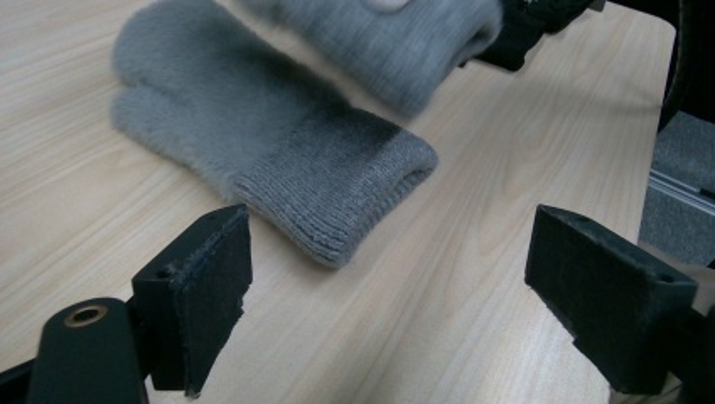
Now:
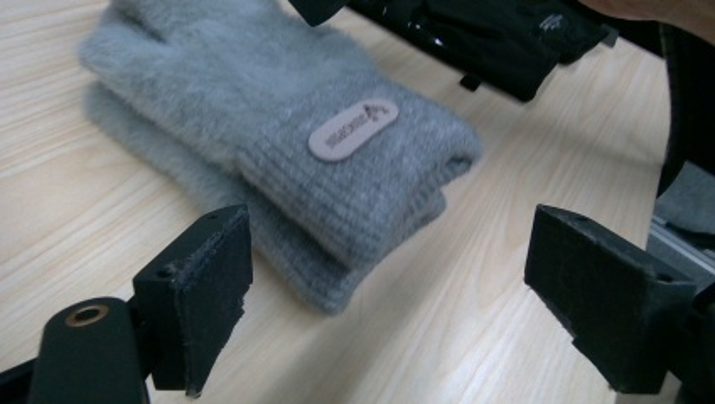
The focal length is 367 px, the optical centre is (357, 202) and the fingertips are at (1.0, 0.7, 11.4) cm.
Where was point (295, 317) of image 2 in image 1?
[308, 274]
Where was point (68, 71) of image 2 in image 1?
[94, 92]
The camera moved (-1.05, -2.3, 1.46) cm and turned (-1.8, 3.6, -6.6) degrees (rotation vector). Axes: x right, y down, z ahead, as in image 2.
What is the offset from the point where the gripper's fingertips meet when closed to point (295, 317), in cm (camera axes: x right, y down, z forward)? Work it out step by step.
In image 1: (308, 274)
Lens distortion: small
With the camera's turn undone = (308, 274) rotated by (1.8, -3.6, 6.6) degrees = (277, 255)
Parallax in y = 255 − 317 = -62 px
Pixels from centre = 255 − 202 = 53 px
Depth = (focal length × move down − pixels from centre × move ahead) ÷ parallax = (367 × (-2.3) − 53 × 1.46) ÷ (-62) = (-844.1 − 77.38) ÷ (-62) = -921.48 ÷ (-62) = 14.9 cm
Right of the camera = (x − centre x) × depth ÷ focal length = (295 − 357) × 14.9 ÷ 367 = -2.5 cm
Down from the camera = (y − centre y) × depth ÷ focal length = (317 − 202) × 14.9 ÷ 367 = 4.7 cm
Offset = (right, down, depth) − fingertips = (-2.5, 4.7, 14.9) − (1.0, 0.7, 11.4) = (-3.5, 4.0, 3.5) cm
Between the fingers? no
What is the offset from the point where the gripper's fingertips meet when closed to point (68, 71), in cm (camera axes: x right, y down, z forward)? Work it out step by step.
In image 1: (94, 92)
Lens distortion: small
With the camera's turn undone = (94, 92) rotated by (1.8, -3.6, 6.6) degrees = (70, 41)
Parallax in y = 41 − 71 = -30 px
Pixels from centre = 41 − 202 = -161 px
Depth = (focal length × move down − pixels from centre × move ahead) ÷ parallax = (367 × (-2.3) − (-161) × 1.46) ÷ (-30) = (-844.1 − (-235.06)) ÷ (-30) = -609.04 ÷ (-30) = 20.3 cm
Right of the camera ≈ -16.2 cm
Down from the camera ≈ -7.3 cm
Offset = (right, down, depth) − fingertips = (-16.2, -7.3, 20.3) − (1.0, 0.7, 11.4) = (-17.2, -8.0, 8.9) cm
Between the fingers? no
